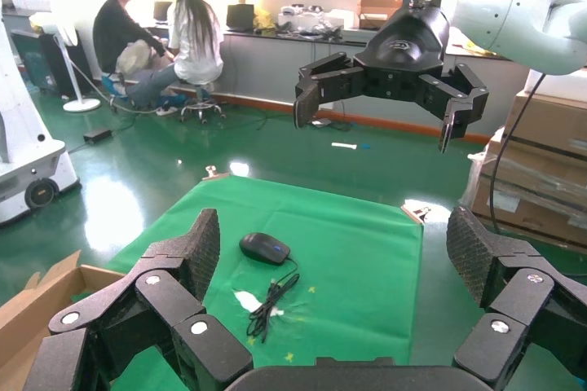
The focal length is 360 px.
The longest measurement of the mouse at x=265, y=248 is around 9.9 cm.
